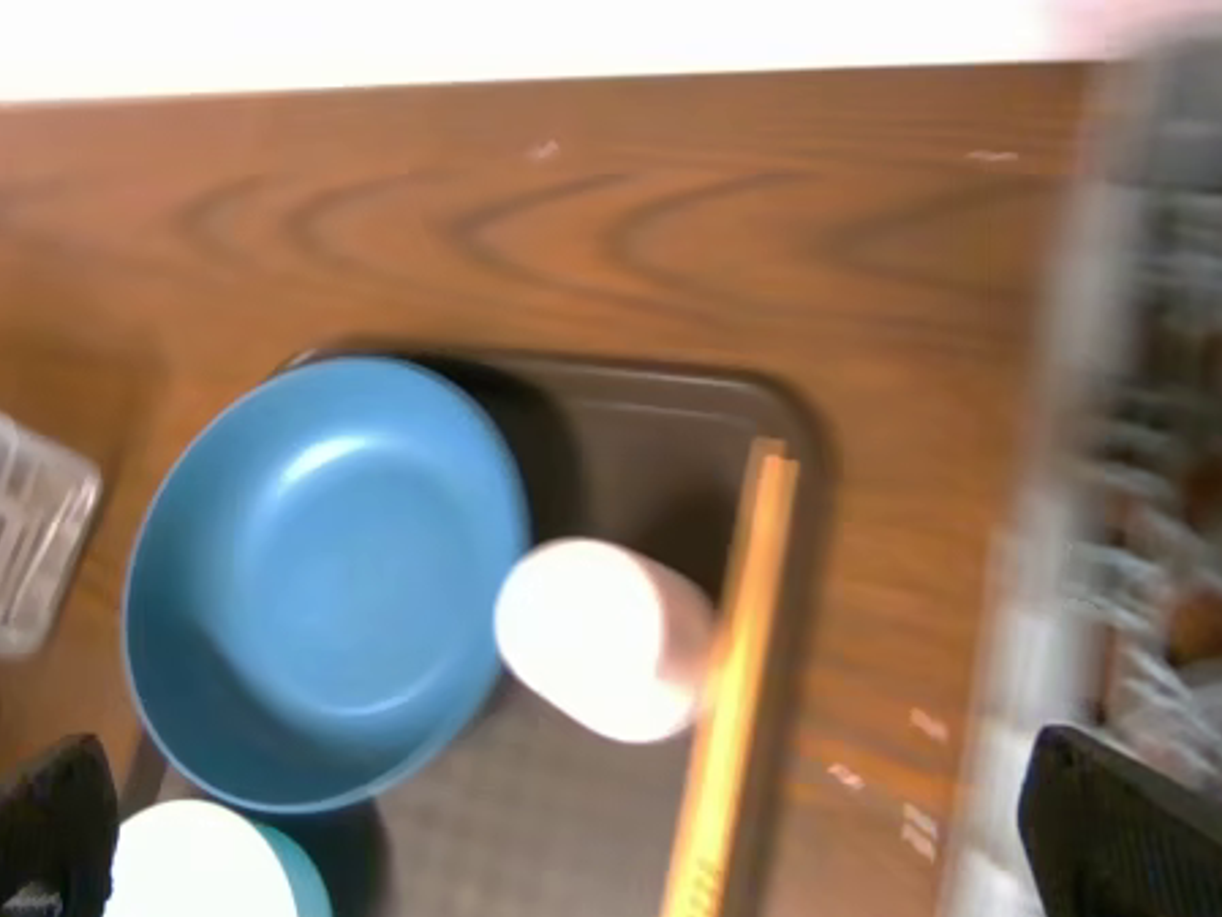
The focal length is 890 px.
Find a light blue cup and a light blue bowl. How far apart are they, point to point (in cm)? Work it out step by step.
Light blue cup: pixel (216, 912), depth ≈ 39.0 cm
Light blue bowl: pixel (330, 542), depth ≈ 44.2 cm
Gap across the image ≈ 16.6 cm
Depth gap = 44.2 − 39.0 = 5.2 cm
Total distance = √(gap across the image² + depth gap²) = √(16.6² + 5.2²) = 17.4 cm
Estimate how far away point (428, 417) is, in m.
0.422
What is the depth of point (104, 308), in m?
0.554
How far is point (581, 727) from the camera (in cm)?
38.0
